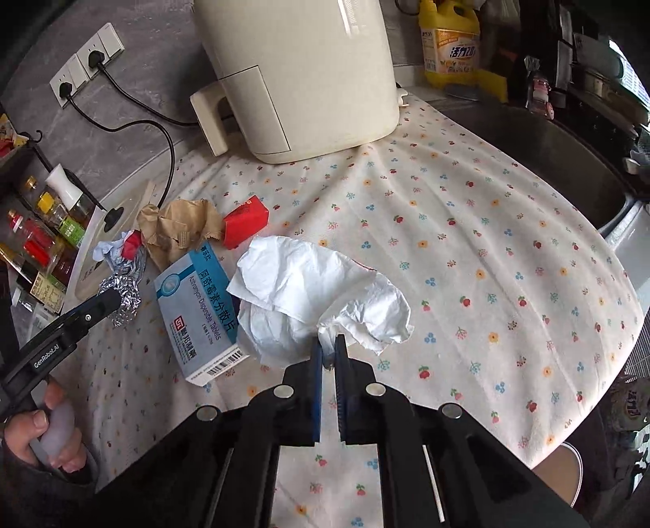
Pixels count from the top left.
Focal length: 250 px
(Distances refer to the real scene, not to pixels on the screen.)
| direct distance the spot at pixel 324,351–the spot at pixel 269,166 | 26 centimetres |
| direct distance the spot at pixel 344,215–the spot at pixel 162,139 | 43 centimetres |
| direct distance the spot at pixel 146,175–the spot at pixel 161,344 | 41 centimetres |
